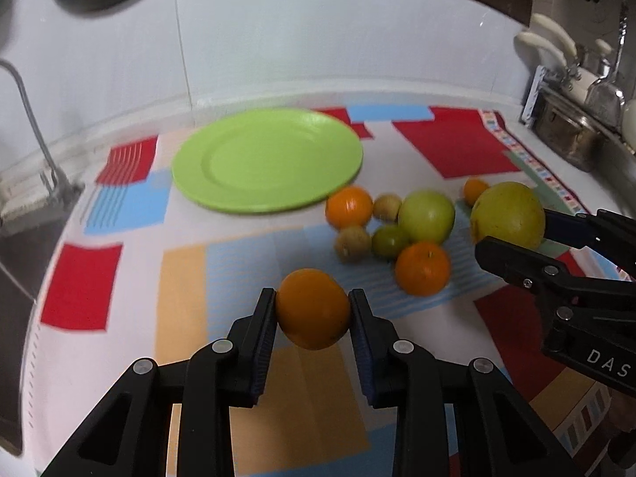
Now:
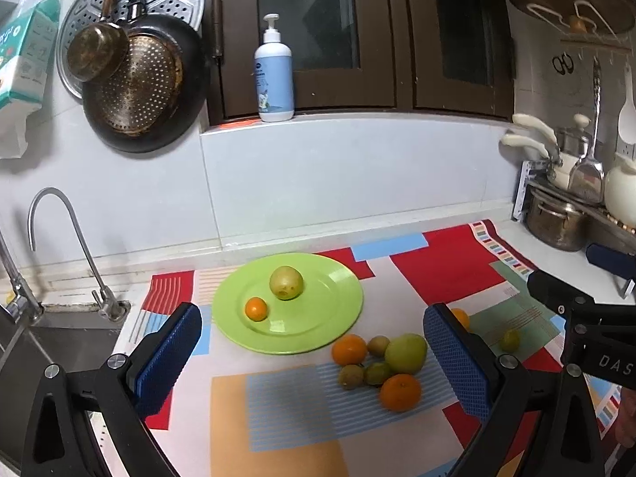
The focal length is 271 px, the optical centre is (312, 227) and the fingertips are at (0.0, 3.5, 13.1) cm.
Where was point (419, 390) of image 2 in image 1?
[449, 267]
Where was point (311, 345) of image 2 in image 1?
[295, 200]
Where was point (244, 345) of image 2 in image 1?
[208, 205]
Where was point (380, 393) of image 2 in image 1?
[395, 268]
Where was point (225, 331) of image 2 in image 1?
[186, 191]
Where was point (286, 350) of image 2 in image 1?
[261, 204]
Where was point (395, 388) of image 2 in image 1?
[418, 260]
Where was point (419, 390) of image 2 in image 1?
[448, 266]
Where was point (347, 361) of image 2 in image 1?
[346, 223]
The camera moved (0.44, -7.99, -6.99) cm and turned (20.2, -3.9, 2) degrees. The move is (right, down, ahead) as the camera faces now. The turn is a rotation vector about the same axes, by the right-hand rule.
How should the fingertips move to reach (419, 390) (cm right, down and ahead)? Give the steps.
In image 1: (449, 267)
Lens distortion: too large to triangulate
Depth ≈ 21.7 cm
Right of the camera ≈ 10.6 cm
Down from the camera ≈ 16.2 cm
Offset = (right, down, depth) - fingertips = (10.6, 16.2, 21.7) - (0.0, 3.5, 13.1) = (10.6, 12.7, 8.6) cm
If I closed now, would that point be between the fingertips? no
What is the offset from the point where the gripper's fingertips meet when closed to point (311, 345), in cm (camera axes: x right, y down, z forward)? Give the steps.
In image 1: (295, 200)
Lens distortion: too large to triangulate
Depth ≈ 29.7 cm
Right of the camera ≈ -0.1 cm
Down from the camera ≈ 13.9 cm
Offset = (right, down, depth) - fingertips = (-0.1, 13.9, 29.7) - (0.0, 3.5, 13.1) = (-0.1, 10.4, 16.6) cm
If I closed now, would that point be between the fingertips? no
